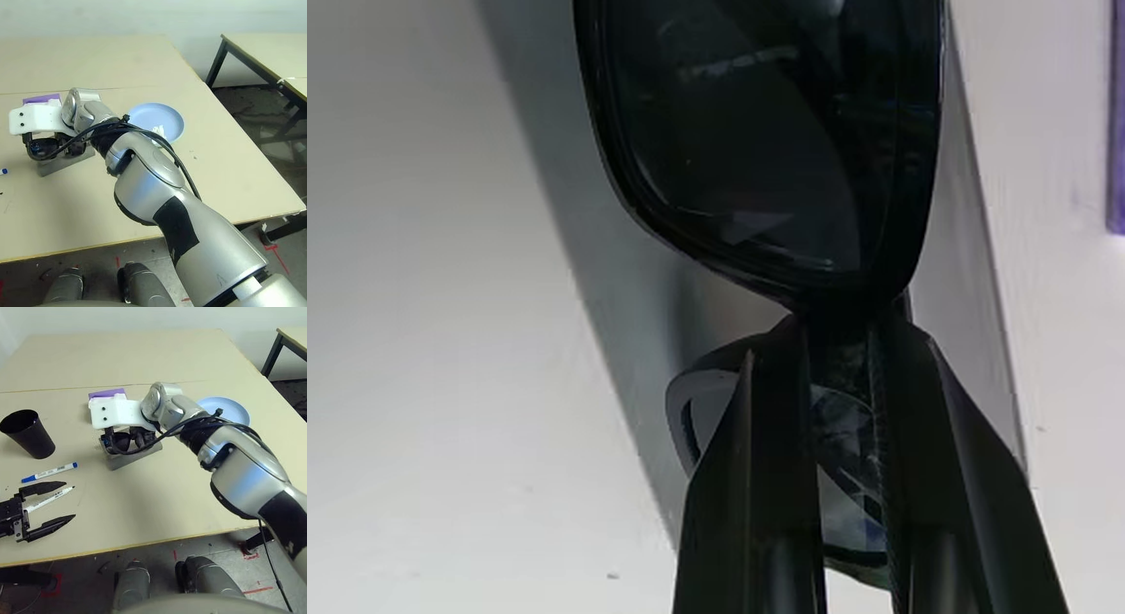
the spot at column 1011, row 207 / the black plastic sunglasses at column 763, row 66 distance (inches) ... 6
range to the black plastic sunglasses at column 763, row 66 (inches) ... 5
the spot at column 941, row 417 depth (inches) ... 4
